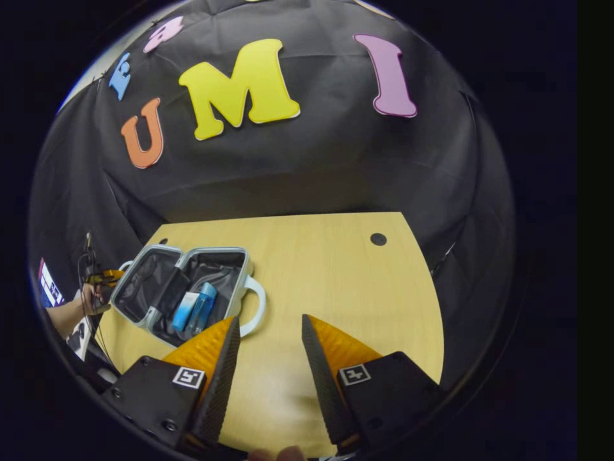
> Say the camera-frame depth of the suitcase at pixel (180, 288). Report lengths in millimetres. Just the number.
477
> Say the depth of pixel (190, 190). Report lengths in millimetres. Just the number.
712
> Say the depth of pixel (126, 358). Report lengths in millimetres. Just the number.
307
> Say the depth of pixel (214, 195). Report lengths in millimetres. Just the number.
737
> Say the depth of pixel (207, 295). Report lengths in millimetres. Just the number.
444
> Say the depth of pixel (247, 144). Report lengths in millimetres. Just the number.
606
